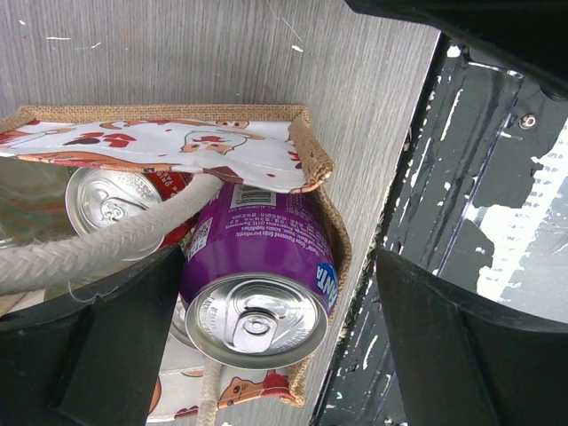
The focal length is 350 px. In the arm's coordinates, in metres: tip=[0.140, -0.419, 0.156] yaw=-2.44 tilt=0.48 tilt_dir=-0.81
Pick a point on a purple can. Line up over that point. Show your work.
Purple can: pixel (257, 284)
Going straight down, the gripper lands at: (278, 253)
Error right in the picture ≈ -0.007 m
Error up in the picture ≈ 0.002 m
Picture right, in the arm's axes = (cos(yaw), sin(yaw)) = (cos(-2.44), sin(-2.44)) = (-0.764, -0.645)
Picture up, in the arm's axes = (-sin(yaw), cos(yaw)) = (0.645, -0.764)
Move = error right × picture right + error up × picture up = -0.007 × (-0.764, -0.645) + 0.002 × (0.645, -0.764) = (0.007, 0.003) m
Target = tip + move = (0.140, -0.419) + (0.007, 0.003) = (0.147, -0.416) m
Distance to move = √(0.007² + 0.003²) = 0.008 m
Lined up before the move (within 0.02 m)? 0.008 < 0.02, so yes
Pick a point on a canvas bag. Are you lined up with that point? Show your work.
Canvas bag: pixel (312, 151)
Going straight down, the gripper lands at: (278, 253)
Error right in the picture ≈ 0.015 m
Error up in the picture ≈ 0.037 m
Picture right, in the arm's axes = (cos(yaw), sin(yaw)) = (cos(-2.44), sin(-2.44)) = (-0.764, -0.645)
Picture up, in the arm's axes = (-sin(yaw), cos(yaw)) = (0.645, -0.764)
Move = error right × picture right + error up × picture up = 0.015 × (-0.764, -0.645) + 0.037 × (0.645, -0.764) = (0.012, -0.038) m
Target = tip + move = (0.140, -0.419) + (0.012, -0.038) = (0.152, -0.457) m
Distance to move = √(0.012² + (-0.038)²) = 0.040 m
Lined up (within 0.02 m)? 0.040 ≥ 0.02, so no
